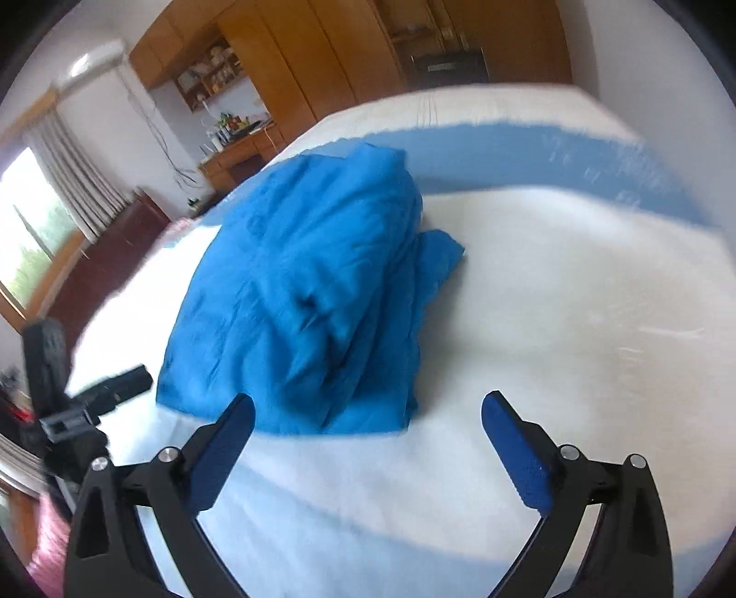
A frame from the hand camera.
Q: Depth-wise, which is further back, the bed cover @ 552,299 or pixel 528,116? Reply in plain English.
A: Pixel 528,116, it's more distant.
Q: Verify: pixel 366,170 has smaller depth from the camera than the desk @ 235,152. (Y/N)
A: Y
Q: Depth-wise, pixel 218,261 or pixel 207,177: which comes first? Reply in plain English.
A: Should be pixel 218,261.
